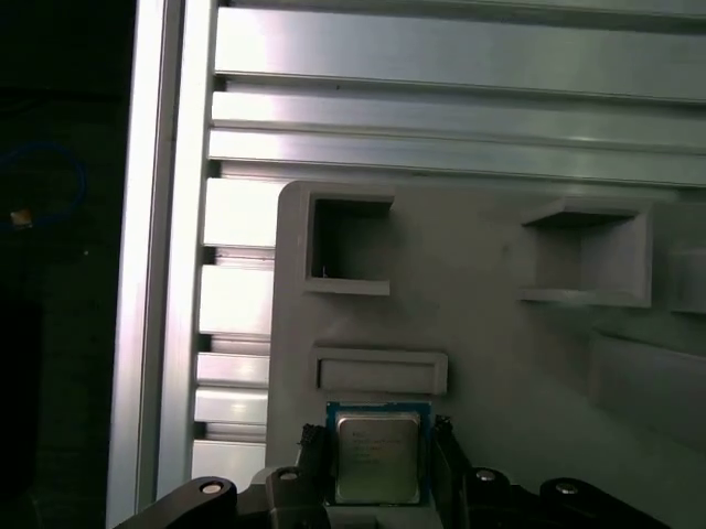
[request] the camera and the spot at pixel column 273, row 258 less than 10cm apart? (Y/N)
[reply] N
[request] between the cpu @ column 377, row 456 and the grey fixture plate @ column 496, row 365 which is further from camera
[reply] the grey fixture plate
[request] How much is the distance from the grey fixture plate @ column 496, row 365 to the raised grey ridge @ column 381, row 374?
[reply] 5.2cm
[request] How far into the scene is the raised grey ridge @ column 381, row 374, counting from the camera?
[reply] 18.3cm
